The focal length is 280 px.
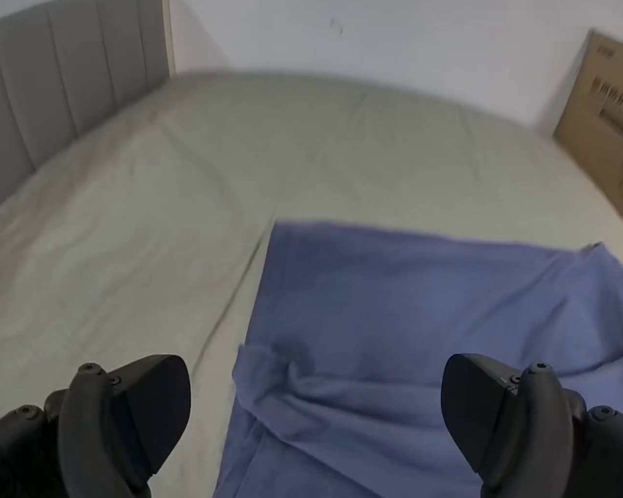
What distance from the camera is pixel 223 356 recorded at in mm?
216

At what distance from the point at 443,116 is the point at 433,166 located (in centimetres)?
32.1

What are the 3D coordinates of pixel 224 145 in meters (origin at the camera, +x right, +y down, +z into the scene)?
(-0.148, -0.173, 0.429)

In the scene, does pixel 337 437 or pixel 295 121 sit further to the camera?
pixel 295 121

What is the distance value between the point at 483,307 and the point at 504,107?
0.914m

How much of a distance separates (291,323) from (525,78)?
1.091 m

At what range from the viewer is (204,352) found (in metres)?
0.215

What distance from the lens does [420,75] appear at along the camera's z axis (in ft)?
2.433

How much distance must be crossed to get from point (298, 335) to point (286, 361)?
0.026 metres

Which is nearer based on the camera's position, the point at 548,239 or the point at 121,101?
the point at 548,239

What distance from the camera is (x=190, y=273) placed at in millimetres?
264

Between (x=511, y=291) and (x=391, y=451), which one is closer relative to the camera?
(x=391, y=451)

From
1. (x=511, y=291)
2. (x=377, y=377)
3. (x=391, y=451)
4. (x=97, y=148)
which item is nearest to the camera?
(x=391, y=451)

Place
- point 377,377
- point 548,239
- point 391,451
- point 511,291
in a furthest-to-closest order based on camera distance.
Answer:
point 548,239
point 511,291
point 377,377
point 391,451

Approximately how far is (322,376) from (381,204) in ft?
0.761

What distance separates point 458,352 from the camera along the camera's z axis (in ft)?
0.745

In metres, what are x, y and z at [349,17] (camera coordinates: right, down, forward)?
(0.113, -0.707, 0.636)

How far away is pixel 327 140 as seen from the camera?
1.516ft

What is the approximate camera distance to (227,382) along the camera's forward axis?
20.2 cm

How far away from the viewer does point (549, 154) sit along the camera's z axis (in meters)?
0.604

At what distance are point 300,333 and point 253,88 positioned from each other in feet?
2.207

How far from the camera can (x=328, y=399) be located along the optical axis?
200mm

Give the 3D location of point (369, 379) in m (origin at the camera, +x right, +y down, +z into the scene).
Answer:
(0.047, 0.110, 0.212)
